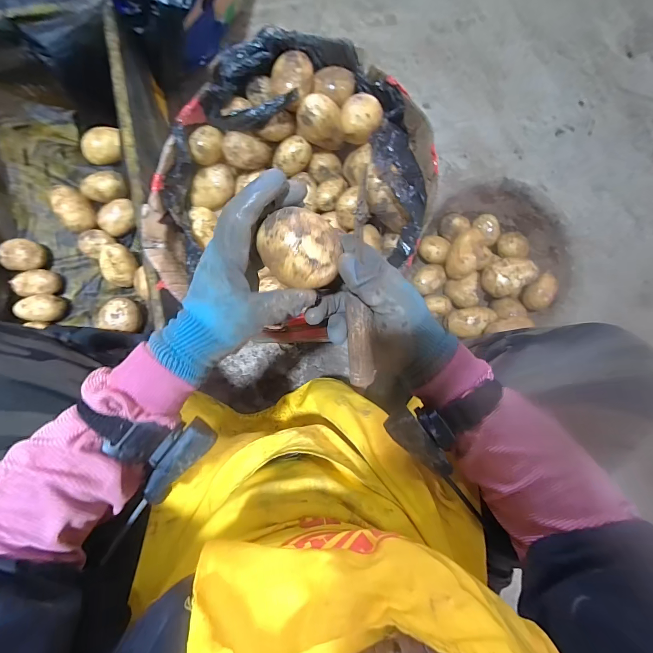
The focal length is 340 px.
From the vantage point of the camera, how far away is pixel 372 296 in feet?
0.956

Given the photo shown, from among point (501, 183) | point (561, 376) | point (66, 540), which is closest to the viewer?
point (66, 540)

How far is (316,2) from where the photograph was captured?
835 mm

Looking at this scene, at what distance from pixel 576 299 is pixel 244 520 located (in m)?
0.772

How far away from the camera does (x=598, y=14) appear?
99.6 centimetres

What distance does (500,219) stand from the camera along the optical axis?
80.2 cm

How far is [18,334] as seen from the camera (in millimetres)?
359

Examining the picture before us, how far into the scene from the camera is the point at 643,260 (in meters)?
0.906

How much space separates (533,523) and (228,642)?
253 millimetres

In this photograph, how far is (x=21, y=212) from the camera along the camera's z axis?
0.752 metres

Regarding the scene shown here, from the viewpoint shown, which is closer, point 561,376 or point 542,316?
point 561,376

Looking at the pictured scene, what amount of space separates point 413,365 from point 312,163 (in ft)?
1.448

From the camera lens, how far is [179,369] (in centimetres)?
27.9

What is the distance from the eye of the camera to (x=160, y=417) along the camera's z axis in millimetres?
279

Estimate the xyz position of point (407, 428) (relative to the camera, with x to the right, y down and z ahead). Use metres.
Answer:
(0.072, 0.091, 0.304)

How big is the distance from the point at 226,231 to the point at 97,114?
701 mm

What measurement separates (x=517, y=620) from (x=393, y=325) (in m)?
0.223

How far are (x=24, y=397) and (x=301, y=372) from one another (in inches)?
20.04

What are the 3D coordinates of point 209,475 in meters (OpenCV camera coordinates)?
(-0.131, 0.166, 0.380)

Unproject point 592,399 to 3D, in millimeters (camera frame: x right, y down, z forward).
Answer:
(261, 71, 335)

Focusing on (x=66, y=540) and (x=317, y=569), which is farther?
(x=66, y=540)

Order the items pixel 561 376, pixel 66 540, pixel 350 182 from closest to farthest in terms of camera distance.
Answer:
pixel 66 540 → pixel 561 376 → pixel 350 182
